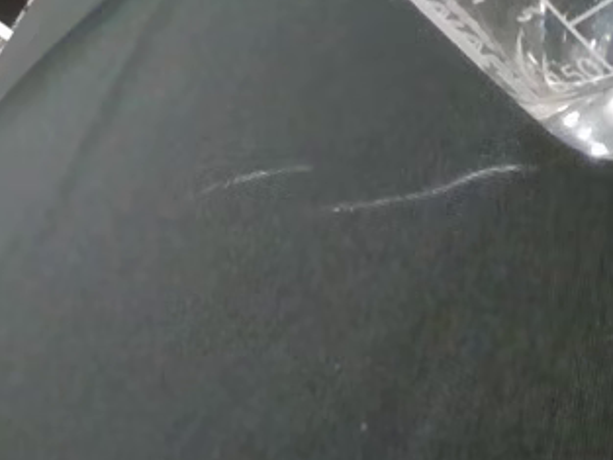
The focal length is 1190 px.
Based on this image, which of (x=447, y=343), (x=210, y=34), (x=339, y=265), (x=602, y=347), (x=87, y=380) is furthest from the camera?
(x=210, y=34)

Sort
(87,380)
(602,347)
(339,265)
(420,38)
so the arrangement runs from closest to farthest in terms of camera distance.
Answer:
(602,347), (339,265), (420,38), (87,380)

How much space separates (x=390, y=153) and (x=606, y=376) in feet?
0.33

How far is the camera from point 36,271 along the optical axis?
0.40 m

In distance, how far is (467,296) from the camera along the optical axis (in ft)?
0.60

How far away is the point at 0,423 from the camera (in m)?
0.33

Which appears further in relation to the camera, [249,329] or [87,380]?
[87,380]

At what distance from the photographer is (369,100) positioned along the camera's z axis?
0.865 feet

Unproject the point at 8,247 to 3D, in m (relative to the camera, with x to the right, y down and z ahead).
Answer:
(-0.106, 0.007, 0.445)

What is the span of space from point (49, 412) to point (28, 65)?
0.37 metres

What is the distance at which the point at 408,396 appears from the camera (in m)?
0.18

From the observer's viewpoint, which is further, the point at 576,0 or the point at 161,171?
the point at 161,171

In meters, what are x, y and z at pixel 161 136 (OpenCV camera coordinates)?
(-0.044, -0.028, 0.376)

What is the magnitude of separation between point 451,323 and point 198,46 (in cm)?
24.0

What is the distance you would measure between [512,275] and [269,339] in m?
0.07

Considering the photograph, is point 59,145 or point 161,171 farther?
point 59,145

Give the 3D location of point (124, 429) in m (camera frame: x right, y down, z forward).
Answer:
(-0.039, 0.043, 0.261)

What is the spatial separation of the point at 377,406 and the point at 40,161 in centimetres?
32.7

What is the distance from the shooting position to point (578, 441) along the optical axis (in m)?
0.14

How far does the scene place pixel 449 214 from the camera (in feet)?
0.67

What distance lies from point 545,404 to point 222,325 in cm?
11.1

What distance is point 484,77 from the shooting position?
22.7cm

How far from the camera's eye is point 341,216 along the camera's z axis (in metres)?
0.24
